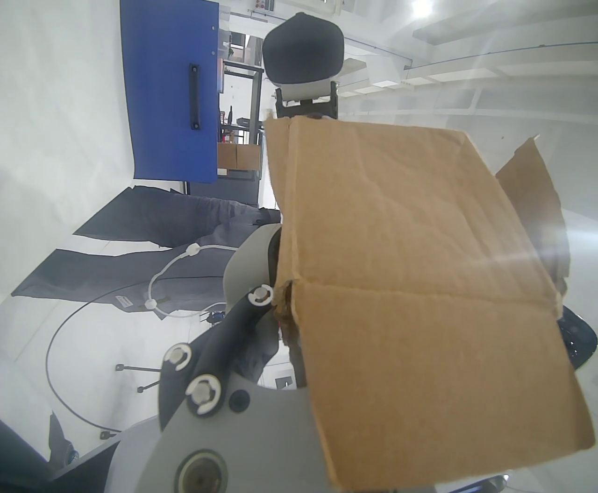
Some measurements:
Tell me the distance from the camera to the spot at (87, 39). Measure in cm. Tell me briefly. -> About 28 cm.
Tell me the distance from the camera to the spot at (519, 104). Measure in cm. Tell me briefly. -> About 452 cm.
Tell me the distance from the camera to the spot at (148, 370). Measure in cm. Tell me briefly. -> About 216 cm.
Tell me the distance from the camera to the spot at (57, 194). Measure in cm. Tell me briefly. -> About 25 cm.
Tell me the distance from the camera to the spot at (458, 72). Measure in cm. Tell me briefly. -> About 495 cm.
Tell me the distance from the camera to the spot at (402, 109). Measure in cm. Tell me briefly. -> About 641 cm.
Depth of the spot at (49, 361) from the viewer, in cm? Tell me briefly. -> Roughly 102 cm from the viewpoint.
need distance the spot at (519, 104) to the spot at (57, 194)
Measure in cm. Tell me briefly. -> 760 cm
